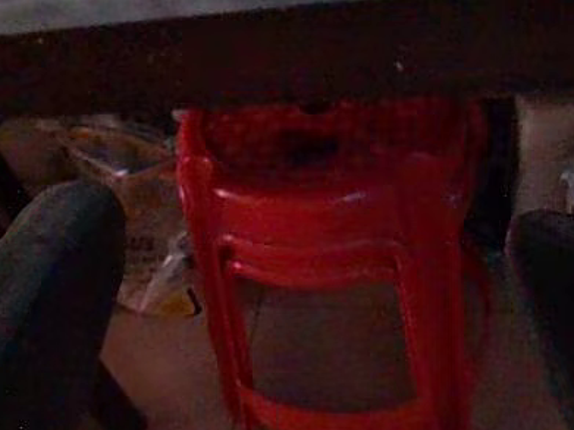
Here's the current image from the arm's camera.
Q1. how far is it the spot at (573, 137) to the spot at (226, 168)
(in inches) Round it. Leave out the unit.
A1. 20

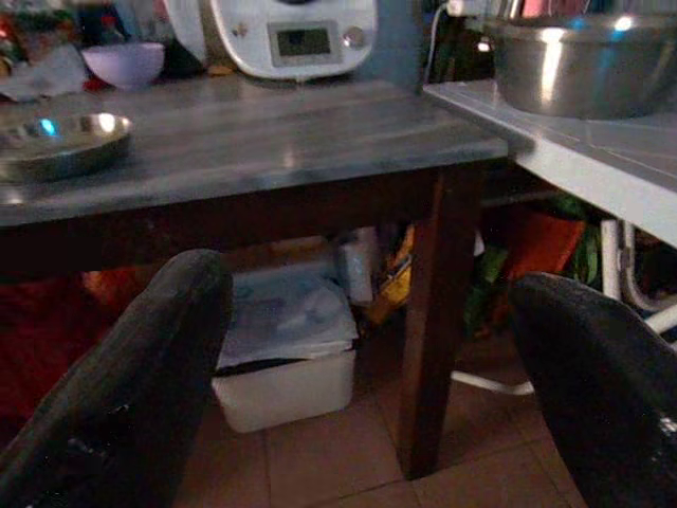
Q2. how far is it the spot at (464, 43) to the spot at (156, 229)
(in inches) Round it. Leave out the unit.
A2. 28

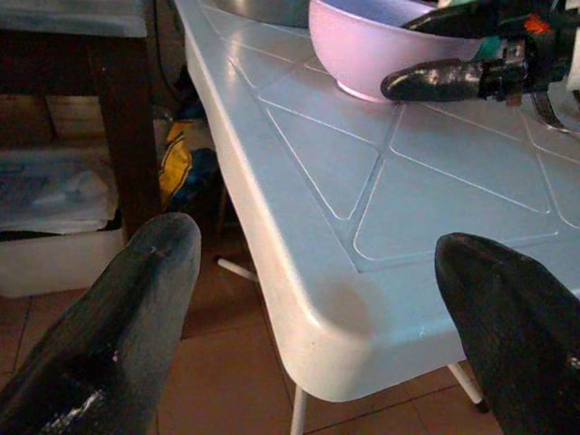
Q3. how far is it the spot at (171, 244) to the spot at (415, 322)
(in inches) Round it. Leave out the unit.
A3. 4

